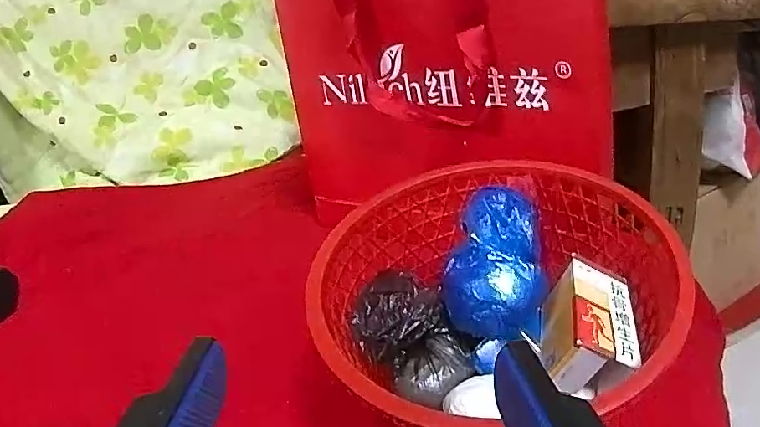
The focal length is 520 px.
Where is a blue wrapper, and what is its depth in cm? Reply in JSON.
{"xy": [498, 216], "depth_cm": 31.8}
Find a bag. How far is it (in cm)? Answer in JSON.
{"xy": [438, 46], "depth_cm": 45.1}
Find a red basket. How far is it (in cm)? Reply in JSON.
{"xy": [591, 216], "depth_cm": 35.8}
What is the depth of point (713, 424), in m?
0.315
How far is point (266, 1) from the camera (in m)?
1.079
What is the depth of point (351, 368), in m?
0.255
